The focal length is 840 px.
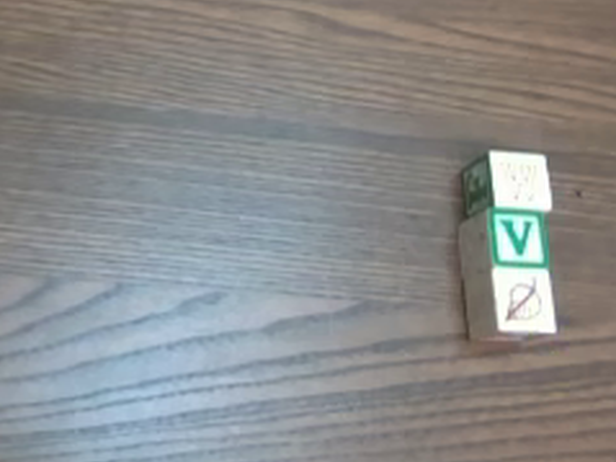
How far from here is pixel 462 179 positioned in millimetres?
456

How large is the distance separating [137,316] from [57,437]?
6.5 centimetres

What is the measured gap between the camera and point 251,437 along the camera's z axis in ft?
1.266

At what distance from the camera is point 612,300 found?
46.6cm

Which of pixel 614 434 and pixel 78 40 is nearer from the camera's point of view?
pixel 78 40

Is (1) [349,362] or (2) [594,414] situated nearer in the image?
(1) [349,362]

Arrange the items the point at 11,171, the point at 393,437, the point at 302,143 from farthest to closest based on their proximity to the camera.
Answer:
the point at 302,143 → the point at 393,437 → the point at 11,171

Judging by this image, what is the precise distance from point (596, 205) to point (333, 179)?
147 millimetres

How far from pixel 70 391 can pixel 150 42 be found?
180mm

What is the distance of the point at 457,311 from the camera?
43.7cm

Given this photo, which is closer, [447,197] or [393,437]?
[393,437]

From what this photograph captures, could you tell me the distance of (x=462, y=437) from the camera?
0.419m

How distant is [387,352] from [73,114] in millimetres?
192

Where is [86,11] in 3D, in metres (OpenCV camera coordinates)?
(-0.114, -0.113, 0.417)

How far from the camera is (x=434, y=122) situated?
1.518ft

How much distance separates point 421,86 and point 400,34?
0.032m

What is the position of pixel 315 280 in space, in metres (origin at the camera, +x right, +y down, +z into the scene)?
(0.002, 0.024, 0.417)

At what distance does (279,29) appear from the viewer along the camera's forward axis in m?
0.449

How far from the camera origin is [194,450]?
1.234ft

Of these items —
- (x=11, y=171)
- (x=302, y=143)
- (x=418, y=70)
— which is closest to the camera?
(x=11, y=171)

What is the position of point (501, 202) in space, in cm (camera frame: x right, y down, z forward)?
(9.0, -1.4, 42.4)

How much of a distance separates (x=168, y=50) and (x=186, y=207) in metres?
0.085

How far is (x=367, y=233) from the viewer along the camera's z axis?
432 millimetres
